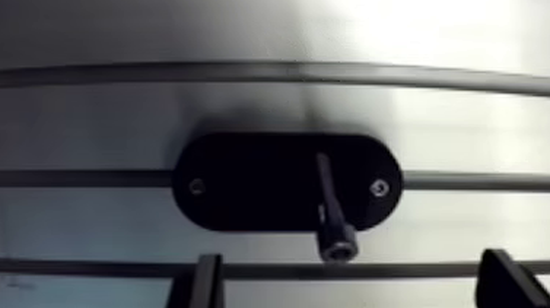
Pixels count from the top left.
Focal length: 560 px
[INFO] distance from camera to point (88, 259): 10.6 inches.
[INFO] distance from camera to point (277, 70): 9.7 inches.
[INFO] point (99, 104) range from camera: 9.6 inches.
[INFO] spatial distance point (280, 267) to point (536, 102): 6.0 inches.
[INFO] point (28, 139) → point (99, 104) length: 1.6 inches.
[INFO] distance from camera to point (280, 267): 11.0 inches.
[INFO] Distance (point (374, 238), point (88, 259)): 5.7 inches.
